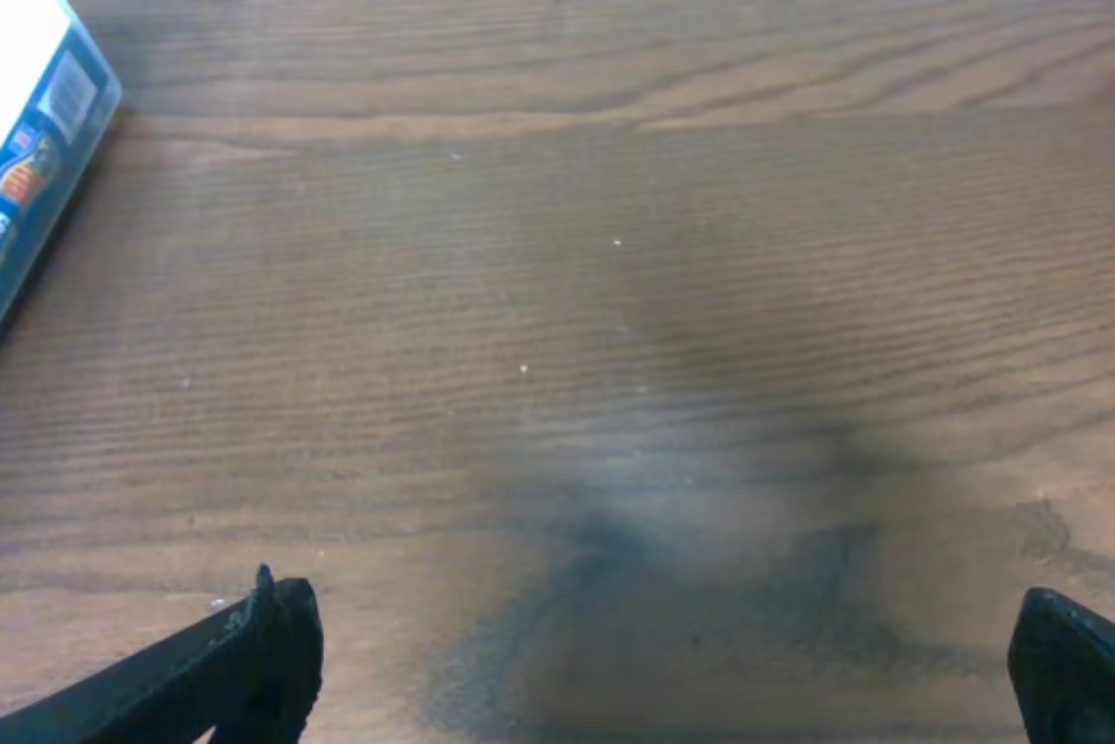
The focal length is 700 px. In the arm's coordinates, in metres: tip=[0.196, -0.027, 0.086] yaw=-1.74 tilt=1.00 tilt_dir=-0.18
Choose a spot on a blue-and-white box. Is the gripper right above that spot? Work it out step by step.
Blue-and-white box: pixel (50, 85)
Spot straight below the gripper: (660, 731)
Error right in the picture ≈ -0.224 m
Error up in the picture ≈ 0.207 m
Picture right, in the arm's axes = (cos(yaw), sin(yaw)) = (cos(-1.74), sin(-1.74)) = (-0.168, -0.986)
Picture up, in the arm's axes = (-sin(yaw), cos(yaw)) = (0.986, -0.168)
Move = error right × picture right + error up × picture up = -0.224 × (-0.168, -0.986) + 0.207 × (0.986, -0.168) = (0.242, 0.186) m
Target = tip + move = (0.196, -0.027) + (0.242, 0.186) = (0.438, 0.159) m
Length of the move = √(0.242² + 0.186²) = 0.305 m
Lined up (within 0.02 m)? 0.305 ≥ 0.02, so no
